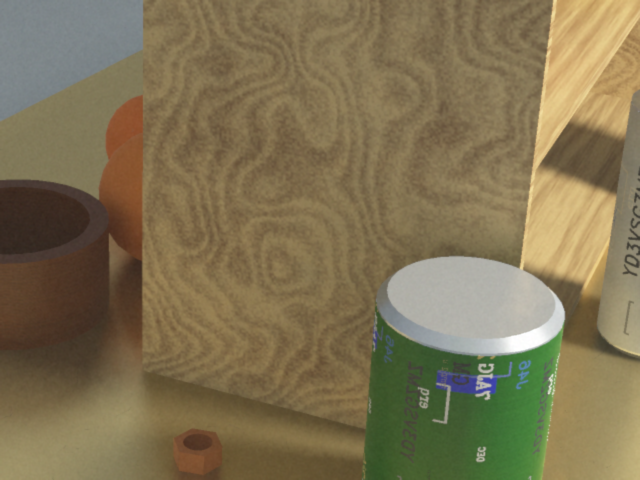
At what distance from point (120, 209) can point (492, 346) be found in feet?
0.967

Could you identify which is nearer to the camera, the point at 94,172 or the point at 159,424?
the point at 159,424

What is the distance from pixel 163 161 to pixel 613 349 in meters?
0.257

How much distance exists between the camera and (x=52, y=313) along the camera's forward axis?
2.524 feet

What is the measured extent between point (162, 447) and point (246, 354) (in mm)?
61

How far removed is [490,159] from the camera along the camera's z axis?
2.119ft

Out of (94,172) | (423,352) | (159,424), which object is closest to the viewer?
(423,352)

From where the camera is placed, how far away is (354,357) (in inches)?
28.01

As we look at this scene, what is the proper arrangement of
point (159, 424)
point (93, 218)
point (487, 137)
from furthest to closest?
point (93, 218), point (159, 424), point (487, 137)

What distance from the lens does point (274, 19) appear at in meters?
0.656

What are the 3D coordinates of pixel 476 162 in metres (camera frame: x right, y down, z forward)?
(0.065, -0.032, 0.649)

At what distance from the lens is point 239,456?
0.701 meters

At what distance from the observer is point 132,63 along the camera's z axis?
1.126 m

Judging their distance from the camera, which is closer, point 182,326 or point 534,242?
point 182,326

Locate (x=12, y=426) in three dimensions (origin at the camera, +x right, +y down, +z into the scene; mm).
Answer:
(-139, 85, 713)

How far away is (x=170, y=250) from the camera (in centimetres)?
72.5

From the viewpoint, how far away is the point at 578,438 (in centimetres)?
72.8

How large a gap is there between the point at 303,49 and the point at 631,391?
24.7 cm

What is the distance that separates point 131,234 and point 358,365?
0.172 metres

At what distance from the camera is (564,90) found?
715 millimetres

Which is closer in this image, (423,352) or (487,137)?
(423,352)

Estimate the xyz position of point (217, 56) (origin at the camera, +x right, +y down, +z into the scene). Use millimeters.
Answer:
(-44, -79, 674)

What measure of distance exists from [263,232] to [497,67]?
0.452ft
